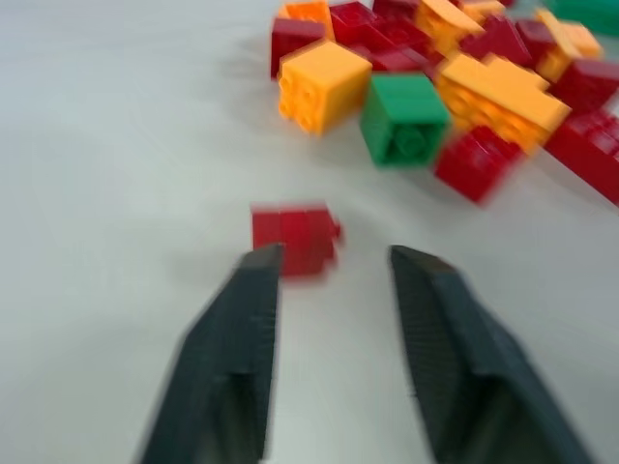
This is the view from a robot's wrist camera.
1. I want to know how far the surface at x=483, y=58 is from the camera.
23.0 cm from the camera.
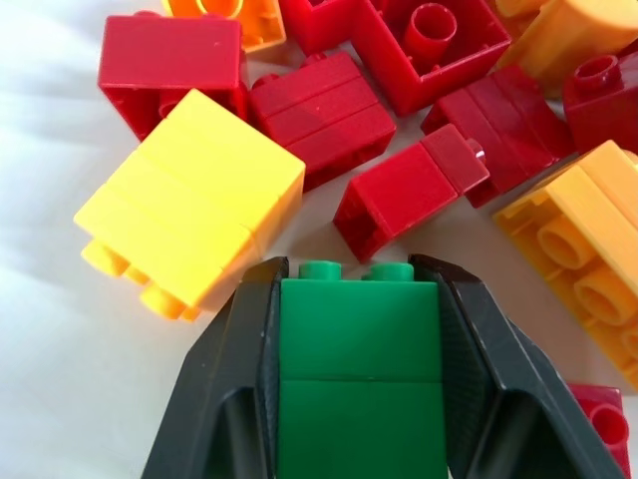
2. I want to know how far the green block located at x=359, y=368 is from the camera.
7.3 cm from the camera.
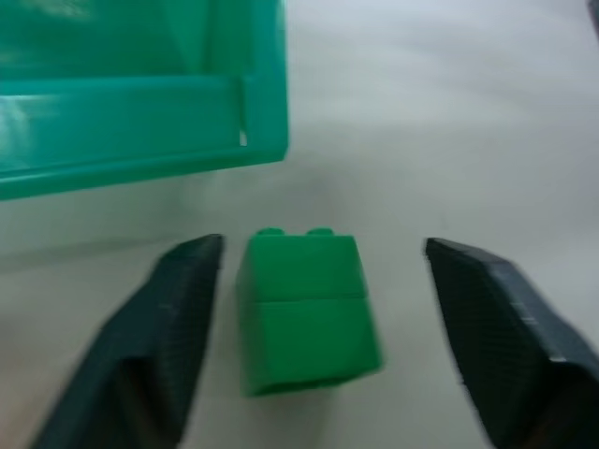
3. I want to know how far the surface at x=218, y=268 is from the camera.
10.0 cm from the camera.
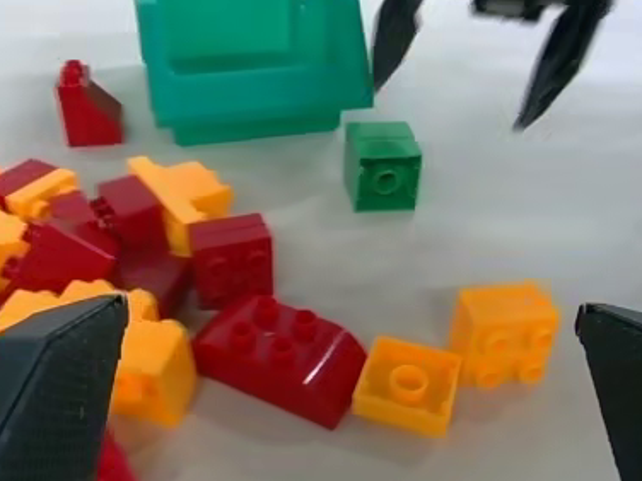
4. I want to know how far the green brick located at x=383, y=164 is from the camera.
30.9 cm from the camera.
